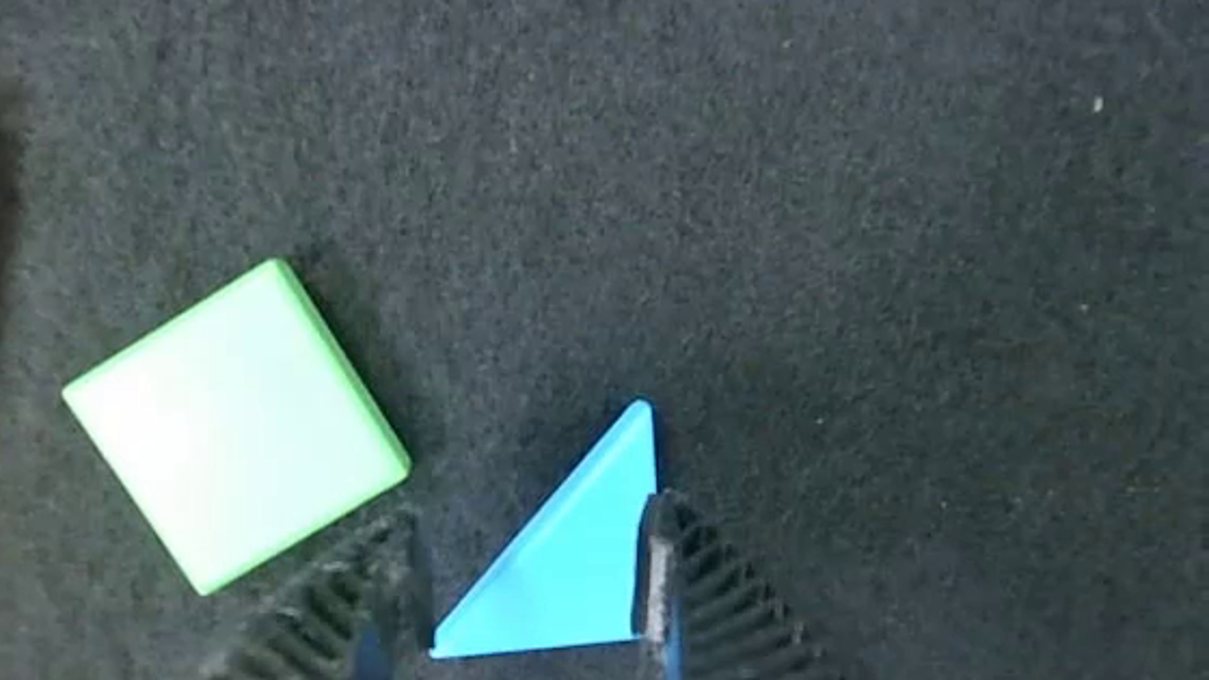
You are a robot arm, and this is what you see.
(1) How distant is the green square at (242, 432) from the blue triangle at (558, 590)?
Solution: 4.9 centimetres.
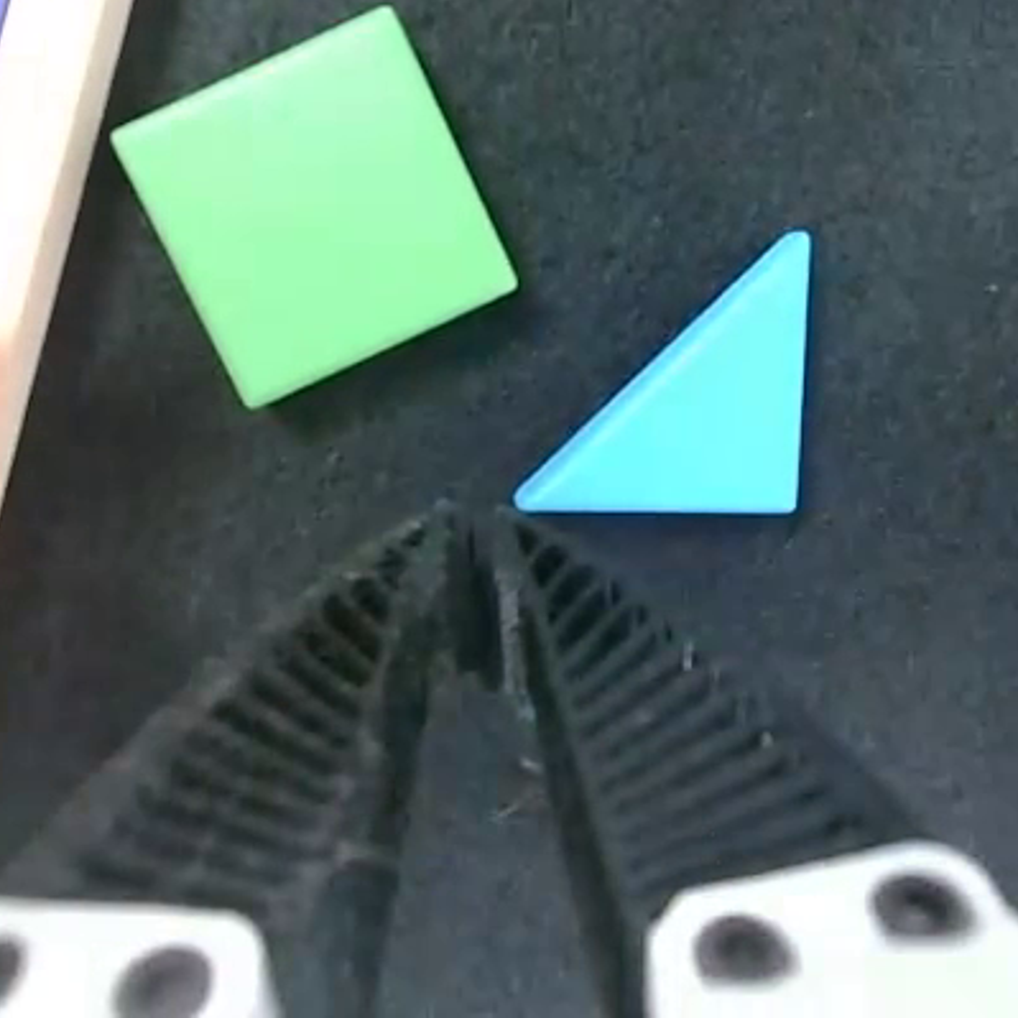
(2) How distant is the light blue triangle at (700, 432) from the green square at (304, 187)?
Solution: 5.4 centimetres.
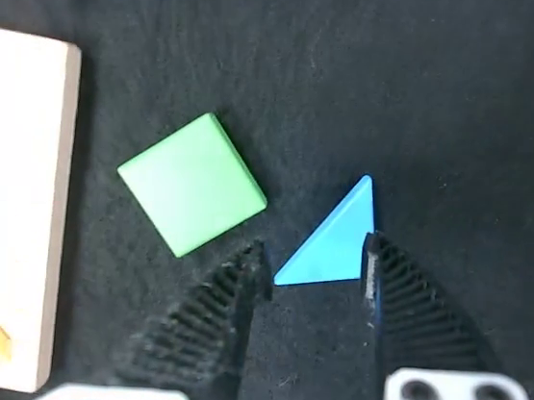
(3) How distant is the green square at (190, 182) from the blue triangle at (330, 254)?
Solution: 5.1 centimetres.
